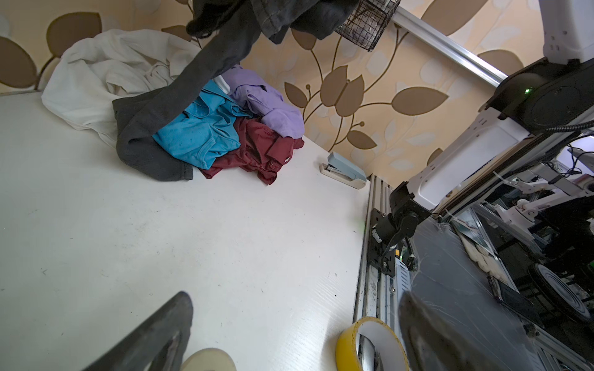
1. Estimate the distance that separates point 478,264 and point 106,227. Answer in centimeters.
96.3
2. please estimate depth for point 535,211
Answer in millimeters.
1051
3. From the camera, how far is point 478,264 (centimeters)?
67.7
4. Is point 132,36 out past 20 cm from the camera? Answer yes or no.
Yes
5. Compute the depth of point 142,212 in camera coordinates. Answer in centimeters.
32.5
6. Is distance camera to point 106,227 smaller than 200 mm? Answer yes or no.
No
